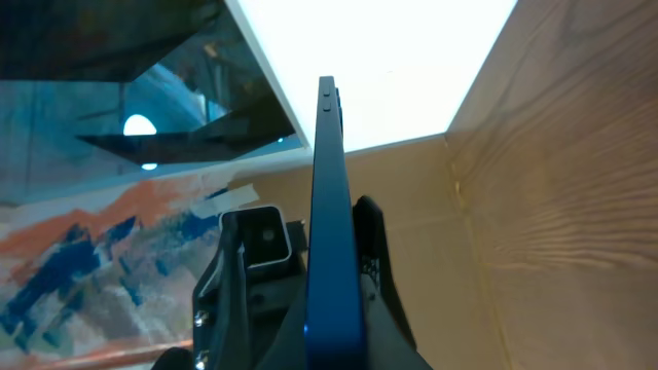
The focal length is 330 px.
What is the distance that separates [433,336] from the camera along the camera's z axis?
779 millimetres

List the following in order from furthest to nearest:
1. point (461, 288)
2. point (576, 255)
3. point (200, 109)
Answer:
point (461, 288)
point (200, 109)
point (576, 255)

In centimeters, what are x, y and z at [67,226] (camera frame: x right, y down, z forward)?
(-74.5, 12.5, 95.3)

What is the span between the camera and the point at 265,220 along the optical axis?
0.227 metres

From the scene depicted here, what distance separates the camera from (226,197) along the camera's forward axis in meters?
0.913

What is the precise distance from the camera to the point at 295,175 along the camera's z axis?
2.974 feet

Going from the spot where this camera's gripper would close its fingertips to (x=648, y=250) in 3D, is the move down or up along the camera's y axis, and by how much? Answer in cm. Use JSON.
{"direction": "down", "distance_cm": 2.9}

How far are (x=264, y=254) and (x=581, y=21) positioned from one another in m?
0.390

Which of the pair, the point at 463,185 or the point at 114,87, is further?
the point at 463,185

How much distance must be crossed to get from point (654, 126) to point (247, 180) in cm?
80.6

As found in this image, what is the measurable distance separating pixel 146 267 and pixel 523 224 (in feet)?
2.955

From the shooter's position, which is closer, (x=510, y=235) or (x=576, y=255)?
(x=576, y=255)

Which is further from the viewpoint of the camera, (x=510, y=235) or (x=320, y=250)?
(x=510, y=235)

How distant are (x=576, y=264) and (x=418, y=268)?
0.416 metres

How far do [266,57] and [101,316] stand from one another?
843mm

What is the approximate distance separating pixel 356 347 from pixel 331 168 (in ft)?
0.183

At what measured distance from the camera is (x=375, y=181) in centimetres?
88.4

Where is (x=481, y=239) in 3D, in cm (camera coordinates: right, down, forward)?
(35.4, 12.9, 75.5)

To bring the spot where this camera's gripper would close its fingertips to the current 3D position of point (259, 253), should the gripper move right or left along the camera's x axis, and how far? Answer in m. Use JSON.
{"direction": "left", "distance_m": 0.042}

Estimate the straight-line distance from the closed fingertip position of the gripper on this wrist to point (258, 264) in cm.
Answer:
12.4

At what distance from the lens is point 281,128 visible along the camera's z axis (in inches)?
33.33

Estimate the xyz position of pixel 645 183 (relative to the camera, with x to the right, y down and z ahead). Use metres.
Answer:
(0.293, 0.000, 0.303)

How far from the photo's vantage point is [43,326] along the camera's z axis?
0.902 m

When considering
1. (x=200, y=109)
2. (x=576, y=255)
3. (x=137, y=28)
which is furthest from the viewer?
(x=200, y=109)

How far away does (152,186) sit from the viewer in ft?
3.118

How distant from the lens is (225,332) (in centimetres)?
12.0

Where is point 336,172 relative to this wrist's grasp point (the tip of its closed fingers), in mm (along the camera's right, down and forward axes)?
(4, -38, 8)
